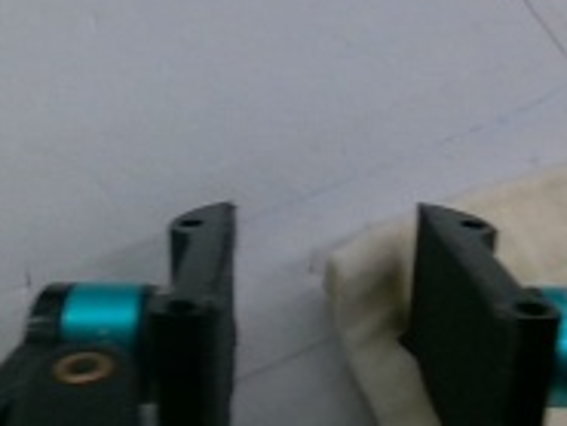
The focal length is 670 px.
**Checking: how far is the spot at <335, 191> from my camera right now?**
0.126 m

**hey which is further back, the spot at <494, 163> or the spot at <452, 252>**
The spot at <494, 163>

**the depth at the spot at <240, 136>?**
0.128 m

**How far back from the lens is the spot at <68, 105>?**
0.124 m

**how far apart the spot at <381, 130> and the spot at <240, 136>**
0.029 m

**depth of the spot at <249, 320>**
0.111 m

